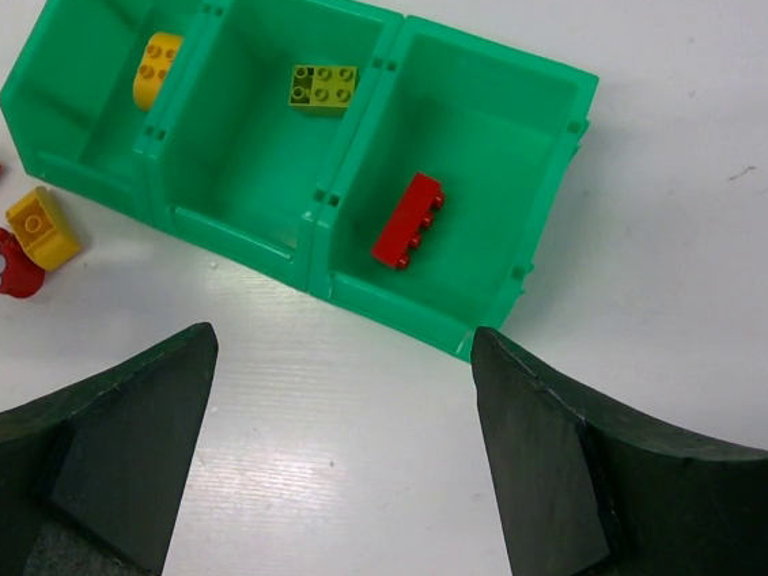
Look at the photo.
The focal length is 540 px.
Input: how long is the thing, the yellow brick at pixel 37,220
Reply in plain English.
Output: I'd guess 5.7 centimeters.
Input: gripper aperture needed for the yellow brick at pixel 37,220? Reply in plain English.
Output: Best guess: 3.7 centimeters.
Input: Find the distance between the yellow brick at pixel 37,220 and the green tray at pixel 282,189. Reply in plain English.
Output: Close to 19.2 centimeters.
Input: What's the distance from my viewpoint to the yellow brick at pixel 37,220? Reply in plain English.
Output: Around 40.9 centimeters.
